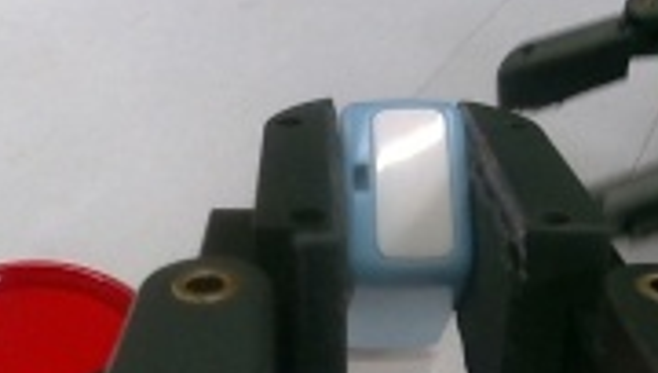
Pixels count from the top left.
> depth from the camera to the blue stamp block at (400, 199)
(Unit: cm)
10.2
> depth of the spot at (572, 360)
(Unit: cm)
8.7
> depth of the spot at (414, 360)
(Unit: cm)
11.9
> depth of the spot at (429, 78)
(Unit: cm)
34.6
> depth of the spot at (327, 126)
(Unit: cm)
10.8
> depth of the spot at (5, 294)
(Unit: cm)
21.3
